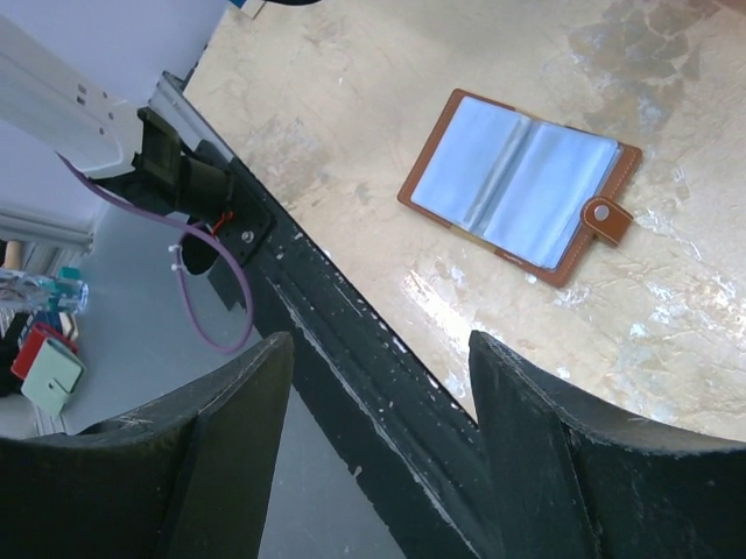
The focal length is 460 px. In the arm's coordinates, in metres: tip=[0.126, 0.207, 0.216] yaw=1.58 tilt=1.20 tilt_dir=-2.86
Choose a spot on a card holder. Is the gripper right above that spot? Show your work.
Card holder: pixel (529, 186)
Where the gripper would land: (553, 369)
Gap right in the picture: about -0.001 m
Gap up in the picture: about 0.129 m
Picture right, in the arm's axes = (cos(yaw), sin(yaw)) = (cos(1.58), sin(1.58)) = (-0.009, 1.000)
Picture up, in the arm's axes = (-sin(yaw), cos(yaw)) = (-1.000, -0.009)
Move = gap right * picture right + gap up * picture up = -0.001 * (-0.009, 1.000) + 0.129 * (-1.000, -0.009) = (-0.129, -0.002) m
New position = tip + move = (0.126, 0.207) + (-0.129, -0.002) = (-0.003, 0.205) m
Length of the move = sqrt((-0.129)^2 + (-0.002)^2) = 0.129 m
Lined up (within 0.02 m)? 0.129 >= 0.02, so no
